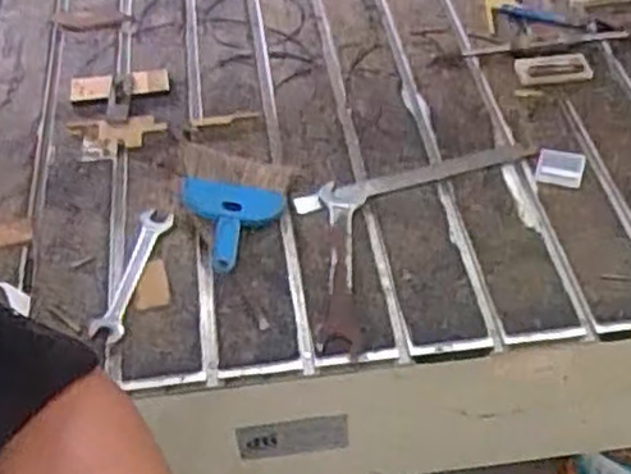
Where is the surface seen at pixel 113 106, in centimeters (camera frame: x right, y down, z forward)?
(-27.6, -17.8, 117.2)

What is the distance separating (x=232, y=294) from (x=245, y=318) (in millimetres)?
37

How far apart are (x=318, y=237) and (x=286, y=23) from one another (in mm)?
468

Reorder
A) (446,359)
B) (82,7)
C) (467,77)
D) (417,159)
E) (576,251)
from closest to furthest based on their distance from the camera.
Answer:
(446,359), (576,251), (417,159), (467,77), (82,7)

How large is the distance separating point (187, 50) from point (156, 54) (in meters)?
0.049

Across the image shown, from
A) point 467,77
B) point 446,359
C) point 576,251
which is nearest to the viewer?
point 446,359

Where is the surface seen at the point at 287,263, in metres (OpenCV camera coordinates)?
(-0.032, 0.030, 0.980)

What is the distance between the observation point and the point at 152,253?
3.297 feet

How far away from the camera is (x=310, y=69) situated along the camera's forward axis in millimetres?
1242

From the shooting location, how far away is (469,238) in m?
0.995

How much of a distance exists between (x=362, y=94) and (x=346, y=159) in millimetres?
144

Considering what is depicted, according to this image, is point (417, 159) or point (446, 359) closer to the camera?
point (446, 359)

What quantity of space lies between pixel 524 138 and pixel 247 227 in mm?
392

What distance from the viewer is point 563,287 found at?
943 mm

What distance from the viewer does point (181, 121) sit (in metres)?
1.131

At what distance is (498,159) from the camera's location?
1098 millimetres

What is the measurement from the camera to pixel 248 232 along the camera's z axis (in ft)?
3.269

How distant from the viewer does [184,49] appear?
1.285 m

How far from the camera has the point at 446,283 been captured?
37.89 inches

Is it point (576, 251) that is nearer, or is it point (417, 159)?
point (576, 251)

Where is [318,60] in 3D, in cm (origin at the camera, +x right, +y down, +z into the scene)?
(0.4, -25.8, 125.3)

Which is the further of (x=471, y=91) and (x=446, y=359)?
(x=471, y=91)

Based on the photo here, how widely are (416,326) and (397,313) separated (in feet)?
0.081
